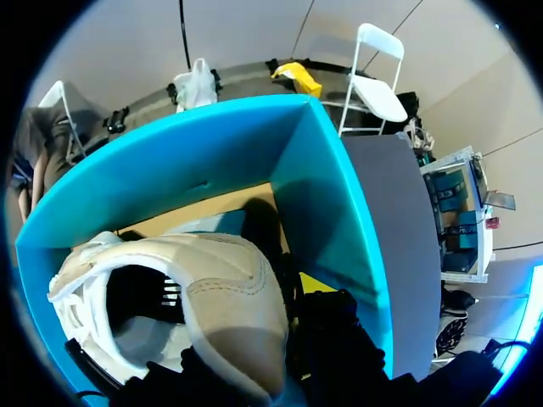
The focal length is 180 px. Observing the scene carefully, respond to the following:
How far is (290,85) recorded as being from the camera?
1.21m

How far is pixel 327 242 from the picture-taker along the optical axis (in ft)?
0.36

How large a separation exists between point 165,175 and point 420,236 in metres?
0.39

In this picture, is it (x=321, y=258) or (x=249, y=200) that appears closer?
(x=321, y=258)

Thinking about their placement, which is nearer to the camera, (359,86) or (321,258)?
(321,258)

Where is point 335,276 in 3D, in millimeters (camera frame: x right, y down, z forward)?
(35, 46, 110)

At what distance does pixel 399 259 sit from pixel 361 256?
0.24 m

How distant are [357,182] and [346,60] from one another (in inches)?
76.36

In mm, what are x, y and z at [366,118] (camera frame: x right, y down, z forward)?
(728, -799, 1317)

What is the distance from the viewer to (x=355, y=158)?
0.26 metres

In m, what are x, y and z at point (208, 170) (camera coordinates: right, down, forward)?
(-0.055, -0.028, 0.121)

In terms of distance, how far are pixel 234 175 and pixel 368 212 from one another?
115mm

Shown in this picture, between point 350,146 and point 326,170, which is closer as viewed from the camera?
point 326,170

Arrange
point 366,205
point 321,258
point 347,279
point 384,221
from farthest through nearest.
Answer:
point 384,221 → point 321,258 → point 347,279 → point 366,205

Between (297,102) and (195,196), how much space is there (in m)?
0.14

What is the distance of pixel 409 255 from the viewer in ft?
0.83

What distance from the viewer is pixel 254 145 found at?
0.11 m

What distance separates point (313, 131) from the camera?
0.08m

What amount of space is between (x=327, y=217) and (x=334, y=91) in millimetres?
1683

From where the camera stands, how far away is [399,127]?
1107 millimetres

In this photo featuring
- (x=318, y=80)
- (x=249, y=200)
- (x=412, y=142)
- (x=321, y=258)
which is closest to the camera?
(x=321, y=258)

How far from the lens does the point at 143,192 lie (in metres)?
0.11

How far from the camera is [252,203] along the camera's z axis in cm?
20.0
